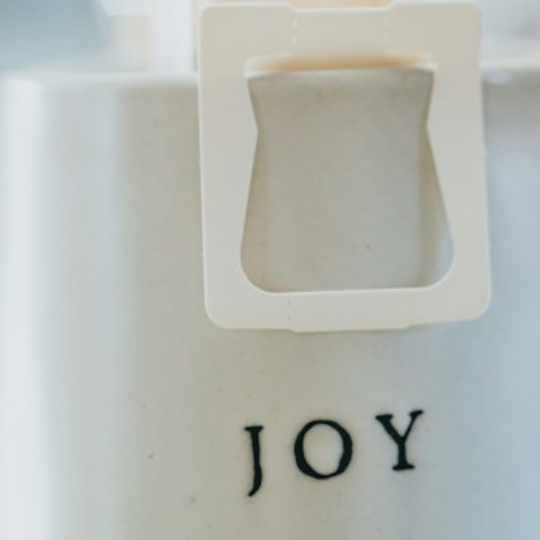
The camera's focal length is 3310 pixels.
**Question:** distance from camera to the white ceramic mug seen at (351, 448) (millimetres)?
**Answer:** About 433 mm.

**Question:** What's the range from the camera to the single-serve pour over filter (millimetres)?
**Answer:** Its depth is about 433 mm.

**Question:** how far between the single-serve pour over filter seen at (304, 24) and the white ceramic mug seen at (351, 448)
I need it in millimetres.
**Answer:** Close to 56 mm.

**Question:** How far is the white filter holder frame from me, looking through this camera (millimetres)?
**Answer:** Its depth is about 429 mm.

